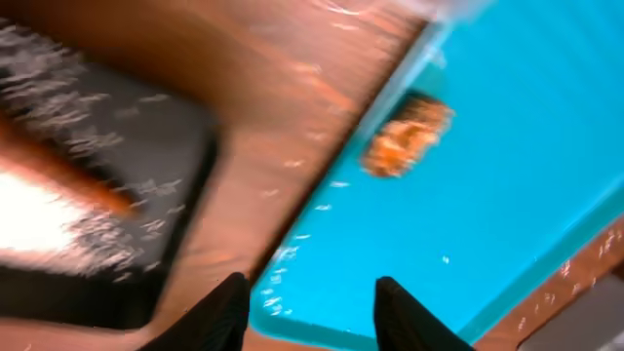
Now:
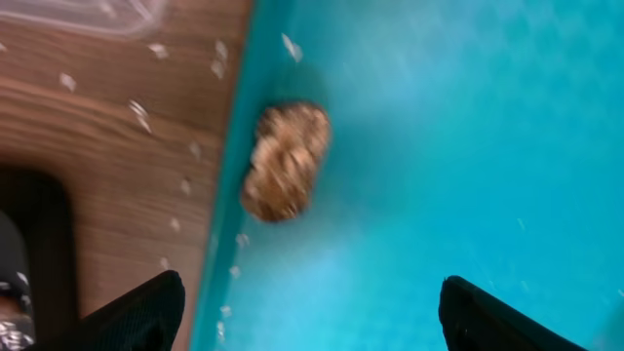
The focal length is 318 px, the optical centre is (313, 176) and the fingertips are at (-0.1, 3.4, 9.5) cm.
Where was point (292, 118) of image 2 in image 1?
[433, 109]
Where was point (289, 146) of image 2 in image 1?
[420, 127]
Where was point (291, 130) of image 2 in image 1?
[427, 117]
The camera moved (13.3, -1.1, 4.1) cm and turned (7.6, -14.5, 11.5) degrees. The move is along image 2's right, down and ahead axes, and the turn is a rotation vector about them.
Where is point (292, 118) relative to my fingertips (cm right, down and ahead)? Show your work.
Same point in image 1: (433, 109)
Lens distortion: small
Corrected for the turn = (433, 109) rotated by (-7.6, 14.5, -11.5) degrees = (517, 113)
Disparity in x = 517 - 292 = 225 px
Pixels from centre = 517 - 313 = 204 px
Depth = (focal length · move right - pixels from centre · move ahead) / disparity = (318 · 13.3 - 204 · 4.1) / 225 = (4229.4 - 836.4) / 225 = 3393 / 225 = 15.1 cm
Right of the camera = (x - centre x) · depth / focal length = (292 - 313) · 15.1 / 318 = -1.0 cm
Down from the camera = (y - centre y) · depth / focal length = (118 - 176) · 15.1 / 318 = -2.8 cm
Offset = (right, down, depth) - fingertips = (-1.0, -2.8, 15.1) - (-0.1, 3.4, 9.5) = (-0.9, -6.2, 5.6) cm
Is that point where the fingertips would close? no
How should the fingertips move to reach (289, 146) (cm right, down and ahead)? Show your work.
Same point in image 1: (420, 127)
Lens distortion: small
Corrected for the turn = (420, 127) rotated by (-7.6, 14.5, -11.5) degrees = (507, 135)
Disparity in x = 507 - 289 = 218 px
Pixels from centre = 507 - 313 = 194 px
Depth = (focal length · move right - pixels from centre · move ahead) / disparity = (318 · 13.3 - 194 · 4.1) / 218 = (4229.4 - 795.4) / 218 = 3434 / 218 = 15.8 cm
Right of the camera = (x - centre x) · depth / focal length = (289 - 313) · 15.8 / 318 = -1.2 cm
Down from the camera = (y - centre y) · depth / focal length = (146 - 176) · 15.8 / 318 = -1.5 cm
Offset = (right, down, depth) - fingertips = (-1.2, -1.5, 15.8) - (-0.1, 3.4, 9.5) = (-1.1, -4.9, 6.3) cm
Is that point where the fingertips would close? no
